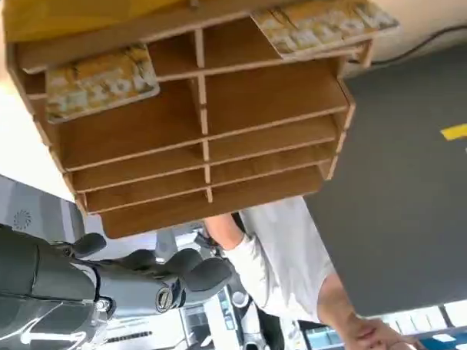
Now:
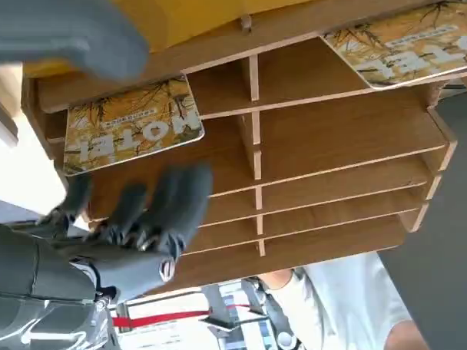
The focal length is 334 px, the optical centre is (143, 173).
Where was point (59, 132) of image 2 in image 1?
[37, 90]
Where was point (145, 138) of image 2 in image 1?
[112, 92]
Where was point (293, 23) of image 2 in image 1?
[229, 3]
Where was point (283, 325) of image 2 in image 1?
[237, 285]
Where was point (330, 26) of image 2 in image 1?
[257, 6]
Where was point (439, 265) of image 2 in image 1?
[348, 207]
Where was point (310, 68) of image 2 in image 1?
[245, 41]
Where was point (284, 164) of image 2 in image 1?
[225, 121]
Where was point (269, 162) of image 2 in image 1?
[213, 119]
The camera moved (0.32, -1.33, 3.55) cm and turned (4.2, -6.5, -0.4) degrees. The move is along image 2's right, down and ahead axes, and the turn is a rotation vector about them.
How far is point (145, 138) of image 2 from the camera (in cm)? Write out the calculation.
Same point in image 1: (112, 92)
Lens distortion: small
Without the rotation = (112, 92) rotated by (-4.2, 6.5, 0.4) degrees = (151, 118)
Shift in y = 118 - 138 = -20 px
Pixels from centre = 118 - 173 = -55 px
Depth = (focal length * move down - pixels from centre * move ahead) / shift = (334 * (-1.33) - (-55) * 3.55) / (-20) = (-444.22 - (-195.25)) / (-20) = -248.97 / (-20) = 12.4 cm
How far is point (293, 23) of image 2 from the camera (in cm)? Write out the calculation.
Same point in image 1: (229, 3)
Lens distortion: small
Without the rotation = (229, 3) rotated by (-4.2, 6.5, 0.4) degrees = (268, 28)
Shift in x = 268 - 293 = -25 px
Pixels from centre = 268 - 143 = 125 px
Depth = (focal length * move right - pixels from centre * move ahead) / shift = (334 * 0.32 - 125 * 3.55) / (-25) = (106.88 - 443.75) / (-25) = -336.87 / (-25) = 13.5 cm
